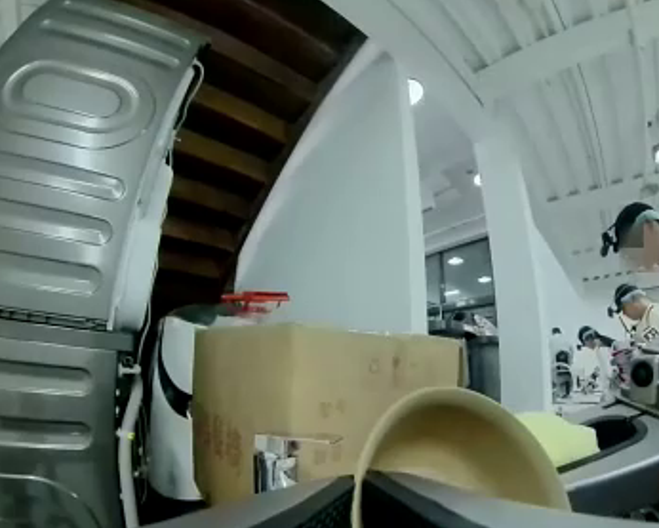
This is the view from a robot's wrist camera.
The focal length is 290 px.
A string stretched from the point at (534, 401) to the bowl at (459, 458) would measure 1517 mm.
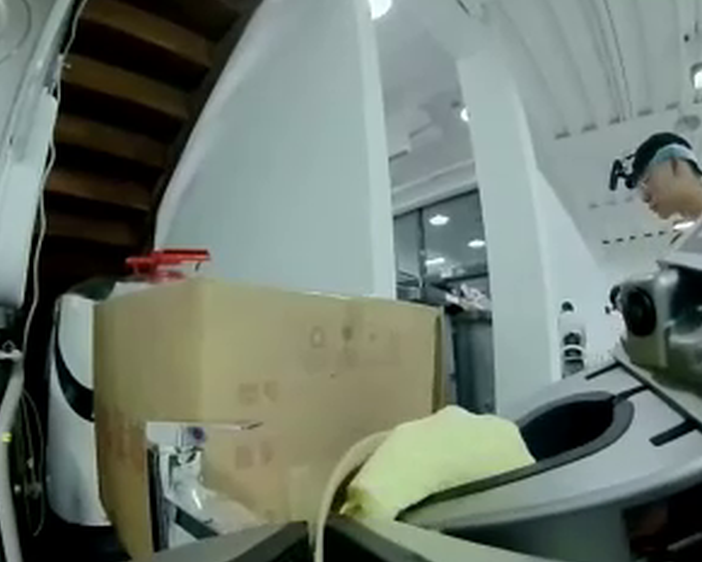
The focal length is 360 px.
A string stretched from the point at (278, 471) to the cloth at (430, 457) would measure 361 mm.
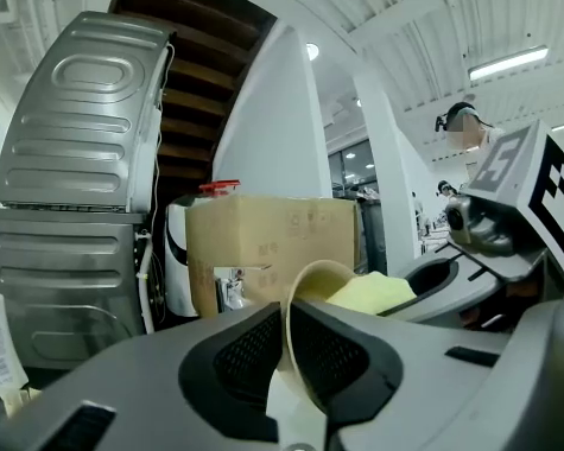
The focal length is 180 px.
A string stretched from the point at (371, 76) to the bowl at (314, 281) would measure 2088 mm.
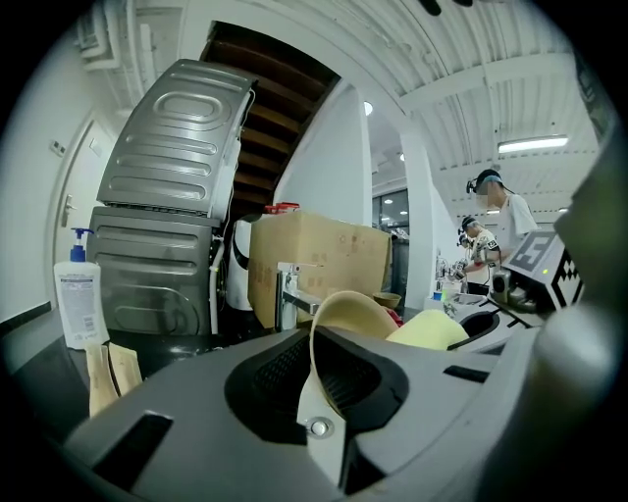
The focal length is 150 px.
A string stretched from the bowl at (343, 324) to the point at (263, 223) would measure 555 mm.
